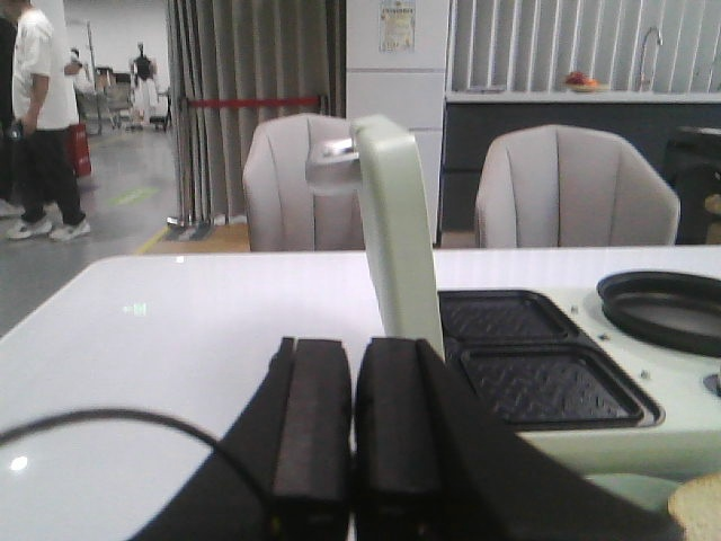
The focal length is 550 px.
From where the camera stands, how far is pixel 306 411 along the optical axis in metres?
0.088

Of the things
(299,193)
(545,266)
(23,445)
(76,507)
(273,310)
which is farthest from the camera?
(299,193)

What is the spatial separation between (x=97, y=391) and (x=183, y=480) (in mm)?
163

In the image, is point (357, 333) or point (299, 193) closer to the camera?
point (357, 333)

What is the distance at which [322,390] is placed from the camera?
94 mm

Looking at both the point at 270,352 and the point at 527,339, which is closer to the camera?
the point at 527,339

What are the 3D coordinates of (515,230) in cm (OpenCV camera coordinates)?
(38.0, -3.7, 136.6)

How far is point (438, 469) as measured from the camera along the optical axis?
7.9 cm

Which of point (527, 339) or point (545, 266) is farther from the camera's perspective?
point (545, 266)

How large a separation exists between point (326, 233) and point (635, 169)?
0.896 metres

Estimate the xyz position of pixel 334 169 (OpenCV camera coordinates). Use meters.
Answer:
(-0.018, -0.050, 0.361)

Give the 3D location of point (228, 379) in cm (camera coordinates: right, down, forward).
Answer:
(-12.7, 12.8, 52.9)

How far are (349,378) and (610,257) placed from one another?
2.922 ft

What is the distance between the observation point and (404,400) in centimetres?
9.4

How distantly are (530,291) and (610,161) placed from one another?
92.7 cm

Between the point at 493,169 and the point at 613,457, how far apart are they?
1.040 metres

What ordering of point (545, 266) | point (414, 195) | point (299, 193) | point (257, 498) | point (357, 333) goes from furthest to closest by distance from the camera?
point (299, 193) > point (545, 266) > point (357, 333) > point (414, 195) > point (257, 498)

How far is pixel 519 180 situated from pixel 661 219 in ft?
1.077

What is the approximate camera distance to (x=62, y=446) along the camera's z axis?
1.414ft

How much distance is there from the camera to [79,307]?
694 mm

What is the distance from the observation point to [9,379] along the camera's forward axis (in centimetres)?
52.8

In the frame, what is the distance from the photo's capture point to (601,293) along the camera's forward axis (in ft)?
1.734

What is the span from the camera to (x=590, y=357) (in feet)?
1.476
